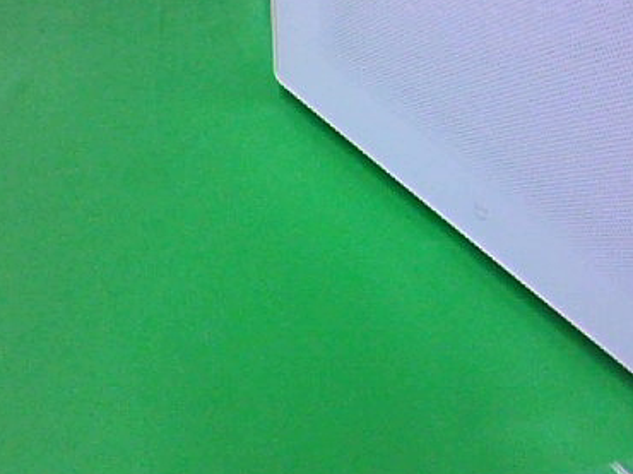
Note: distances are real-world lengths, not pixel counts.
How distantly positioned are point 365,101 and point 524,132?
0.120 meters

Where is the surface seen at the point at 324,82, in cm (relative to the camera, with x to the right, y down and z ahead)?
(0.5, -9.3, 50.7)

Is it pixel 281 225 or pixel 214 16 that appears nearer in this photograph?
pixel 281 225

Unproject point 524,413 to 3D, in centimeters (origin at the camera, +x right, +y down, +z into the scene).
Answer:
(9.8, 8.3, 40.7)

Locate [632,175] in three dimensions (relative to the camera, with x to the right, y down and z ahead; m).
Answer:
(0.129, -0.025, 0.346)

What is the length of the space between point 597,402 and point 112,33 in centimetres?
40.5

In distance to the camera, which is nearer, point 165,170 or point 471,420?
point 471,420

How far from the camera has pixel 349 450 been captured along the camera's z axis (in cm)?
39.3

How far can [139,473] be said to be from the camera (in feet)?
1.267

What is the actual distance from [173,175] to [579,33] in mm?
264

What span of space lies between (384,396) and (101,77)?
30.0 centimetres

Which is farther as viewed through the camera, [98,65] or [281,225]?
[98,65]

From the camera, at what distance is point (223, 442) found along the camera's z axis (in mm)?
396

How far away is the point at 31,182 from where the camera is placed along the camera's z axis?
1.656 feet

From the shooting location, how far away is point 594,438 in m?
0.398

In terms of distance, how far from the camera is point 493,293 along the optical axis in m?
0.451

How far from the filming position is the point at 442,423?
0.403 metres

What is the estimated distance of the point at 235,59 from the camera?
22.79 inches

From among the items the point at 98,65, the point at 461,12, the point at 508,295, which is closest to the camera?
the point at 461,12

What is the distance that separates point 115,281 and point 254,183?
3.98 inches

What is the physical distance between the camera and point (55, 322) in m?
0.439

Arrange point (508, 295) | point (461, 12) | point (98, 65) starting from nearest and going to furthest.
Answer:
1. point (461, 12)
2. point (508, 295)
3. point (98, 65)

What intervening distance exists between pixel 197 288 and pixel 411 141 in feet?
0.464
